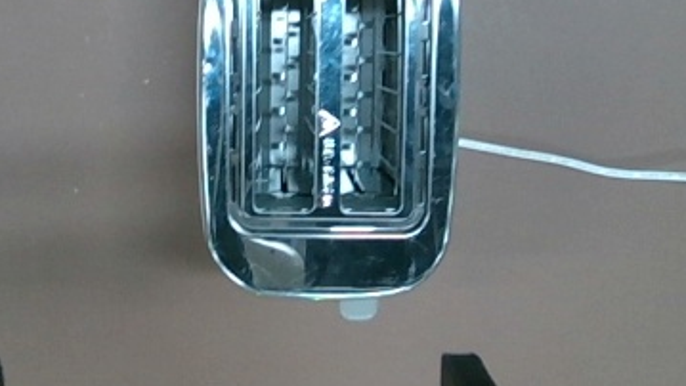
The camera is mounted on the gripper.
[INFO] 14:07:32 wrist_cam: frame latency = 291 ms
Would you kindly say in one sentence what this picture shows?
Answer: The picture shows a top-down view of a shiny two-slot toaster on a plain brownish surface, with a pale cord to its right.
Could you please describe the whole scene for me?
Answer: A shiny metal toaster with two long slots is seen from above on a plain brownish surface, with its far end cut off by the top of the photo. A pale cord runs off to the right, and a light-coloured tab sticks out from the toaster's near end. Dark shapes, probably parts of the gripper, show at the bottom edge.
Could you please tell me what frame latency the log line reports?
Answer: The log line reports a frame latency of 291 ms.
Operator here: in the gripper camera, should I jog up or down to aim at the toaster at <331, 117>?
Answer: up
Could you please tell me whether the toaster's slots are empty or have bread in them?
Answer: The visible parts of the toaster's slots are empty.
